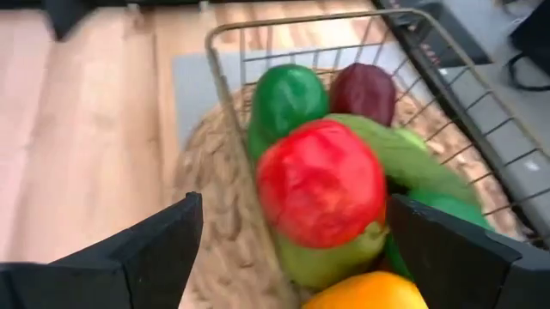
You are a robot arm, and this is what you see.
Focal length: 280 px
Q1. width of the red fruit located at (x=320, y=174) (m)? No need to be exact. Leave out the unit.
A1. 0.08

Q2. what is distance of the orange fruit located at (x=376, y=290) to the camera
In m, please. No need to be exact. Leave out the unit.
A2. 0.16

